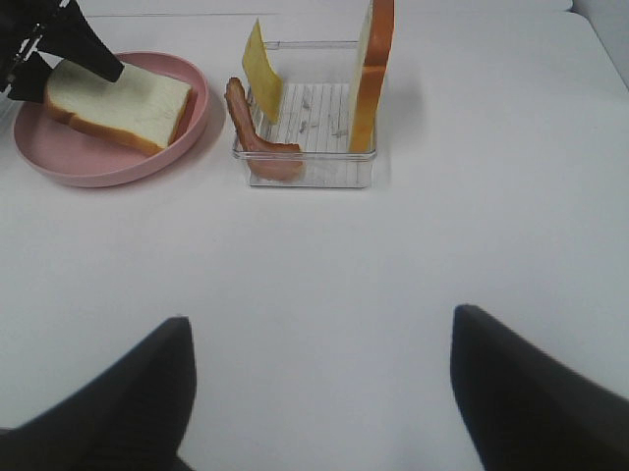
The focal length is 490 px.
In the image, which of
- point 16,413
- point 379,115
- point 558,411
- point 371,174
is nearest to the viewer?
point 558,411

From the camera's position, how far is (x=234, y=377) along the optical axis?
1.180 ft

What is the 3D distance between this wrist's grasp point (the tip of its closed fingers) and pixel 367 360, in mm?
257

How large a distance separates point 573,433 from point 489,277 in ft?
1.148

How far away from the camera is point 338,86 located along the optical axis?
1.901ft

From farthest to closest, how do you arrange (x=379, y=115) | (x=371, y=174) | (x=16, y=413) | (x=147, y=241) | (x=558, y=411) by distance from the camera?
(x=379, y=115)
(x=371, y=174)
(x=147, y=241)
(x=16, y=413)
(x=558, y=411)

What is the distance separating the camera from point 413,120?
1.753ft

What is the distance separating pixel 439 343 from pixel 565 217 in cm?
17.4

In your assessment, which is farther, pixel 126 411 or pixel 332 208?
pixel 332 208

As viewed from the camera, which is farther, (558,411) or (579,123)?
(579,123)

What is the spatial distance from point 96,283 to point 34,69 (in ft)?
0.765

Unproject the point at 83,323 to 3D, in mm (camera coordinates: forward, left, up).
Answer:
(396, 185, -85)

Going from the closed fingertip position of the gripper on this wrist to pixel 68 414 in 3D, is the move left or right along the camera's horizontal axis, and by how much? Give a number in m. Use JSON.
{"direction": "left", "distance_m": 0.043}

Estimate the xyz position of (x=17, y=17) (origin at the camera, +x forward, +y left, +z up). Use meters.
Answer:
(0.413, 0.248, 0.167)

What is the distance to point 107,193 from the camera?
1.599 ft

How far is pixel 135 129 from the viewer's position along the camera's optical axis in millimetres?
502

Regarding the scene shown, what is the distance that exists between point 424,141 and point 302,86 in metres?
0.166

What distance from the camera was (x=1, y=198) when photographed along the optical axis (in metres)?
0.491

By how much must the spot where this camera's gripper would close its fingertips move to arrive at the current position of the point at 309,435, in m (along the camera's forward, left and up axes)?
(0.215, 0.008, -0.107)

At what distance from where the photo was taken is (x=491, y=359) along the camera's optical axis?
3.80 inches

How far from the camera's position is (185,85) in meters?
0.554

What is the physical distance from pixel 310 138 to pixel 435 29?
260mm

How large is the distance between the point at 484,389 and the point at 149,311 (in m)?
0.345

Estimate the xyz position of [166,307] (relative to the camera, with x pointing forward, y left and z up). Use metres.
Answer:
(0.401, 0.120, -0.074)

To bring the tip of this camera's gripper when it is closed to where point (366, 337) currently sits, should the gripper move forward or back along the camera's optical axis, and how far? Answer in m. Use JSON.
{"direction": "forward", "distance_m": 0.257}

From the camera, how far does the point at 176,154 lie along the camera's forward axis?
0.496m

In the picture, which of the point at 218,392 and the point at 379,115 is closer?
the point at 218,392
